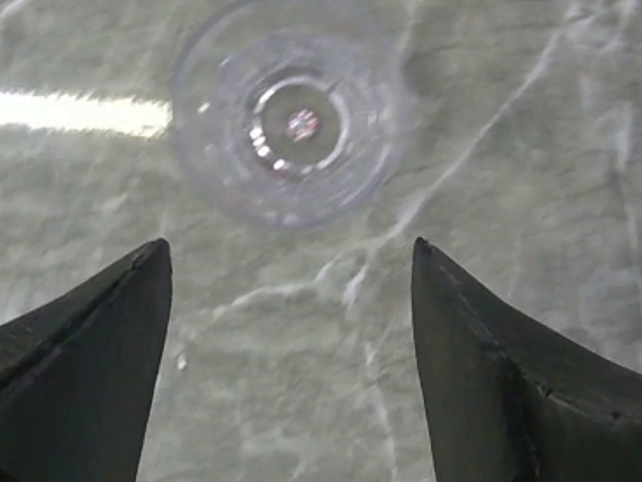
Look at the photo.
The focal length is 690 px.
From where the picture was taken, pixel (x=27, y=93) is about 33 centimetres away.
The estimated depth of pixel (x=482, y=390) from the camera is 9 centimetres.
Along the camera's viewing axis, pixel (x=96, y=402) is 10 centimetres out.
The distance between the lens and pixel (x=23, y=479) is 8 centimetres.
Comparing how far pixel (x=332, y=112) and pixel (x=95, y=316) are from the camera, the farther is pixel (x=332, y=112).
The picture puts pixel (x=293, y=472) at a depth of 34 centimetres.
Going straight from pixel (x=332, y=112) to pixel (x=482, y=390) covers 25 centimetres.
